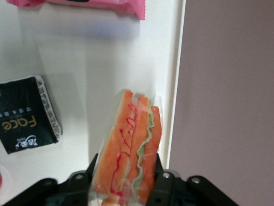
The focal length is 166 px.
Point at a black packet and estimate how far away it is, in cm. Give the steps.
Position in the image: (25, 114)
Endpoints: (18, 79), (33, 147)
Apparent size = sqrt((33 - 18)**2 + (147 - 79)**2) = 70 px
Actual size ~ 7.0 cm
Distance from the camera = focal length * actual size / apparent size = 166 * 7.0 / 70 = 16.6 cm
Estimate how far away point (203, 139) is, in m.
0.23
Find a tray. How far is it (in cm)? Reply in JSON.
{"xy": [86, 64], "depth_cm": 18.5}
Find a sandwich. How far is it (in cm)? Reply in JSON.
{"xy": [130, 146], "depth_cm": 13.5}
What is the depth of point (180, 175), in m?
0.24
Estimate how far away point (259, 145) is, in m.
0.25
